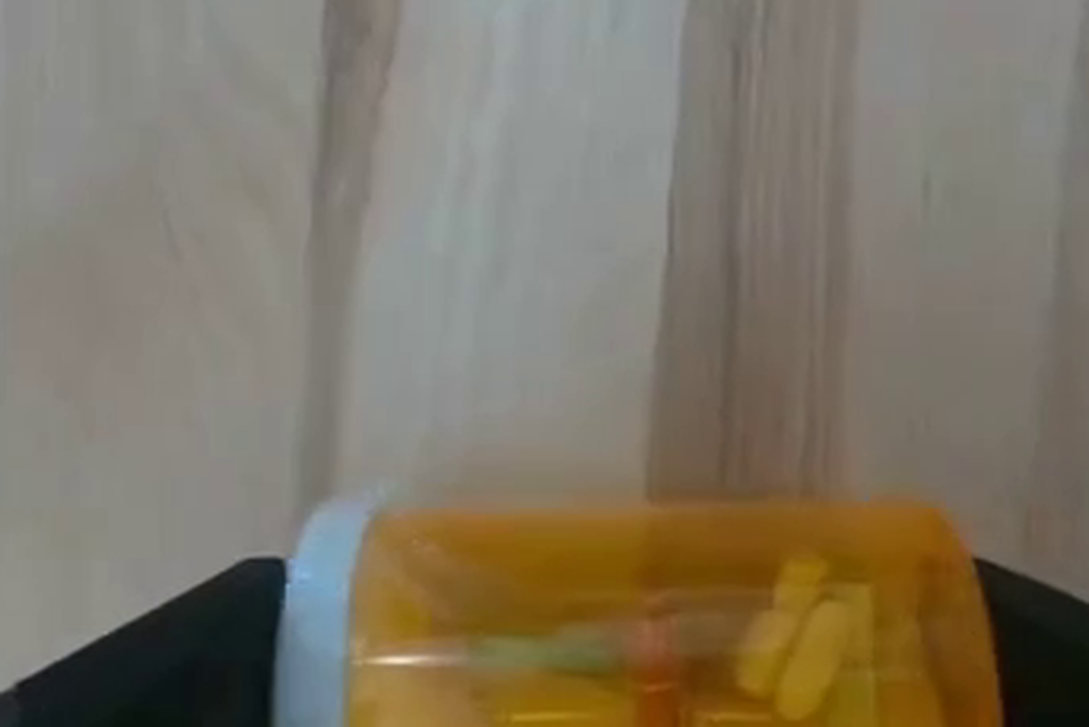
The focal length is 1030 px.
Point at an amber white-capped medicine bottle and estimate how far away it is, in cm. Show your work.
Position in the image: (617, 693)
Endpoints: (277, 703), (998, 703)
Span in pixels = 998 − 277 = 721 px
Real span ≈ 6.8 cm
Distance from the camera = focal length × real span ÷ span in pixels = 1030 × 6.8 ÷ 721 = 9.7 cm
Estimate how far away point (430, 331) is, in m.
0.137
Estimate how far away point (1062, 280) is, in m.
0.124
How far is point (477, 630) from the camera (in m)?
0.100
